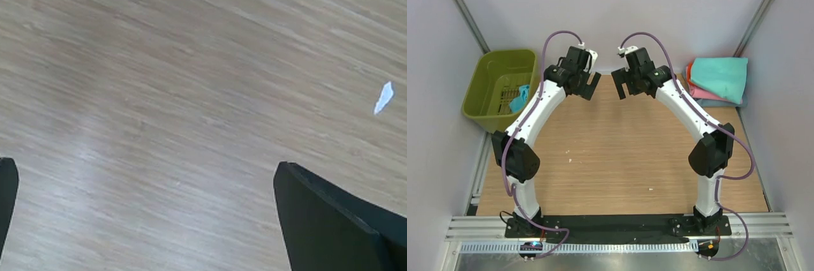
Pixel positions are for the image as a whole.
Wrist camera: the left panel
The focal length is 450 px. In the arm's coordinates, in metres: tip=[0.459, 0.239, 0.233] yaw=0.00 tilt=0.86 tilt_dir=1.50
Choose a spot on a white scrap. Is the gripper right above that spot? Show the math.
White scrap: at (383, 97)
Spot straight below the gripper: (124, 132)
Offset right in the picture: about 0.218 m
Offset up in the picture: about 0.031 m
Picture right, in the arm's axes = (cos(yaw), sin(yaw)) = (cos(0.00), sin(0.00)) = (1.000, 0.000)
Picture up, in the arm's axes = (-sin(yaw), cos(yaw)) = (0.000, 1.000)
Move = offset right * picture right + offset up * picture up = 0.218 * (1.000, 0.000) + 0.031 * (0.000, 1.000) = (0.218, 0.031) m
Goal = tip + move = (0.459, 0.239) + (0.218, 0.031) = (0.677, 0.270) m
Length of the move = sqrt(0.218^2 + 0.031^2) = 0.220 m
Lined up (within 0.02 m)? 0.220 >= 0.02, so no
